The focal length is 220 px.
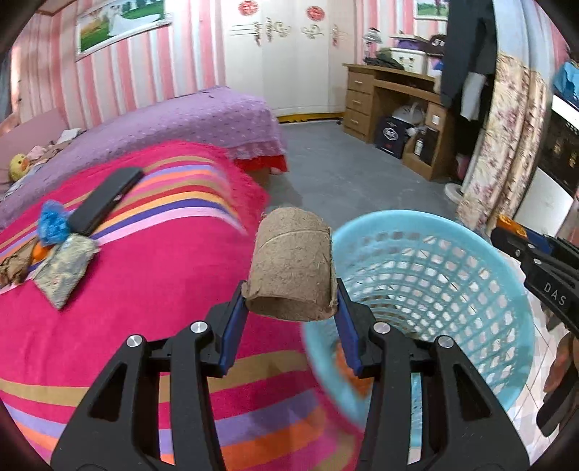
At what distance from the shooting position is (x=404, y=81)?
1273 millimetres

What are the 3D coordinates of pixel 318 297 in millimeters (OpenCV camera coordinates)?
(13, 30, 97)

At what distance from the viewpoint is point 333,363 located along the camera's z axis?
118mm

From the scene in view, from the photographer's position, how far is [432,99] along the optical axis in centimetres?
103.6

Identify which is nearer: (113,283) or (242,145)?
(113,283)

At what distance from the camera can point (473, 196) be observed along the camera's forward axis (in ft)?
2.598

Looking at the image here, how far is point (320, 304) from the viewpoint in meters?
0.097

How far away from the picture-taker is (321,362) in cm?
11.8

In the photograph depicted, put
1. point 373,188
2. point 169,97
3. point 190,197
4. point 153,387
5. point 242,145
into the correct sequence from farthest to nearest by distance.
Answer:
1. point 169,97
2. point 373,188
3. point 242,145
4. point 190,197
5. point 153,387

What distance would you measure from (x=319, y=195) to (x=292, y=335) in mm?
1054

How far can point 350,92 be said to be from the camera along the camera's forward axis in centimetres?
175.8

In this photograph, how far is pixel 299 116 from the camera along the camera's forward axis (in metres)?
2.329

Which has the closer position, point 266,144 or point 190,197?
point 190,197

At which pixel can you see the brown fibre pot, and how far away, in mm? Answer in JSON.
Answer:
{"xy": [291, 265], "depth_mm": 103}

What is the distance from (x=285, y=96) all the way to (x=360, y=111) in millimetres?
883

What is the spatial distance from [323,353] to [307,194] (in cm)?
109.9

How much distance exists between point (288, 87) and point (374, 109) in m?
1.005

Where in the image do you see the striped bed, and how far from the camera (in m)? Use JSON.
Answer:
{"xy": [145, 290], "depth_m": 0.152}

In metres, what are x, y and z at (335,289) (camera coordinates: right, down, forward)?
(0.023, 0.029, 0.105)
